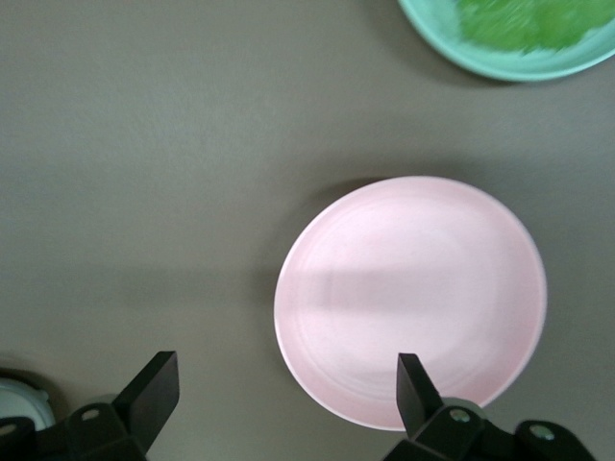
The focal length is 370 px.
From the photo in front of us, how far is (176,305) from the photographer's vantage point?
0.304 metres

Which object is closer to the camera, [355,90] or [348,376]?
[355,90]

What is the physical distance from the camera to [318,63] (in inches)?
10.40

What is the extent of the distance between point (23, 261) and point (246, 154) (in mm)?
202

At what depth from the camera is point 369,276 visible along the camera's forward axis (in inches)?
11.61

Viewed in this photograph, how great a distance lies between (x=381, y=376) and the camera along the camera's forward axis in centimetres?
31.0

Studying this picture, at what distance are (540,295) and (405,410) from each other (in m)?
0.196

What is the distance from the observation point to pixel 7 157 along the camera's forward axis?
279 mm

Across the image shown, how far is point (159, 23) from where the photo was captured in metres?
0.259

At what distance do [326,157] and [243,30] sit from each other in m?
0.106

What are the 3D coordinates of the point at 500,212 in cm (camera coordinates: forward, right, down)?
(26.8, 13.7, -1.6)

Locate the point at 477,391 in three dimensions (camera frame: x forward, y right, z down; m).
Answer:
(0.298, 0.134, 0.126)

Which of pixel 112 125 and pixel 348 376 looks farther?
pixel 348 376

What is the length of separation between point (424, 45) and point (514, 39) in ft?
0.192

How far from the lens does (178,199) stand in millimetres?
286

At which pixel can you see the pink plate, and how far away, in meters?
(410, 301), 0.299 meters

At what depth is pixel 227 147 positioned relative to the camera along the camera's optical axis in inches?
10.91
